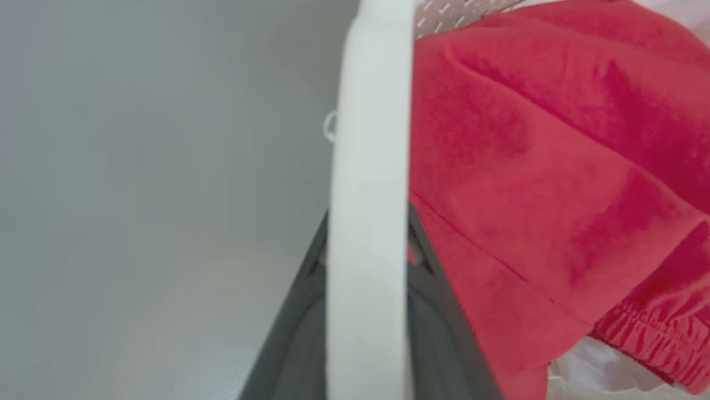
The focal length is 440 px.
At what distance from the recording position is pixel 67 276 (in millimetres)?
198

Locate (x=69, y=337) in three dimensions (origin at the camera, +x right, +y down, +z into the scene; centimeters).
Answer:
(-13.4, 6.5, 20.3)

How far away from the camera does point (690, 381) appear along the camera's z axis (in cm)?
15.4

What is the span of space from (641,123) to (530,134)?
38mm

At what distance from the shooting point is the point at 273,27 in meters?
0.192

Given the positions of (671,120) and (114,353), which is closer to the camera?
(671,120)

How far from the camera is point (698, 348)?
0.493ft

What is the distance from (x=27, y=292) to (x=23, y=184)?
0.050 m

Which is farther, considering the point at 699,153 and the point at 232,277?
the point at 232,277

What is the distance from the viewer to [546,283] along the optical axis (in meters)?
0.120

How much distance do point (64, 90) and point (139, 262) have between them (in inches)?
3.29

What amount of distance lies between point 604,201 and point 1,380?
0.878ft

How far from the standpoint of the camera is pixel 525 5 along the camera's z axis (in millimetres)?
147

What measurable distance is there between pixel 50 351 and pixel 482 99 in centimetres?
22.2

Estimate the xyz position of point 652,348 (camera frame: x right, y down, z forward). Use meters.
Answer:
(0.103, 0.051, 0.148)

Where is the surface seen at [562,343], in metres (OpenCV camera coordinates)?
(0.060, 0.041, 0.124)

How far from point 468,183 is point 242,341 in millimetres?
146

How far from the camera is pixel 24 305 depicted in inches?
7.81

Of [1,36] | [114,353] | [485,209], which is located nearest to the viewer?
[485,209]

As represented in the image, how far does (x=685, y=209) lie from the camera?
119 mm

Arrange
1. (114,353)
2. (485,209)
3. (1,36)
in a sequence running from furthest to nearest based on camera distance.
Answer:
(114,353)
(1,36)
(485,209)

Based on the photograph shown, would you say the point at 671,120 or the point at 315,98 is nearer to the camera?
the point at 671,120

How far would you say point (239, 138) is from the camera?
0.197 meters
